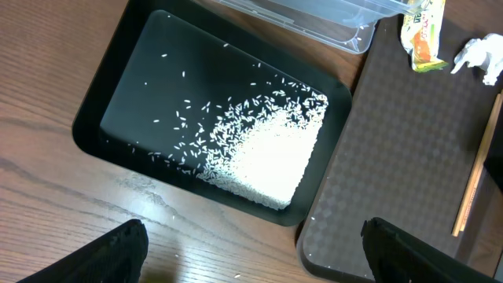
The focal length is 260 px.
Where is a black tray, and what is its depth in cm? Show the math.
Position in the image: (108, 128)
Opposite edges: (101, 62), (330, 154)
Size in pixels = √((330 − 101)² + (154 − 62)²) = 247 px
Actual size ≈ 30.0 cm
Depth = focal length × actual size ÷ size in pixels = 260 × 30.0 ÷ 247 = 31.6 cm
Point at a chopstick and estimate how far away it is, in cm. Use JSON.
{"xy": [470, 189], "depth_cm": 40.8}
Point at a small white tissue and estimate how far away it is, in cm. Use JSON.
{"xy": [481, 53], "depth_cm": 37.8}
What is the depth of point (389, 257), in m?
0.074
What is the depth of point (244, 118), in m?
0.324
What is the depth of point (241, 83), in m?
0.321
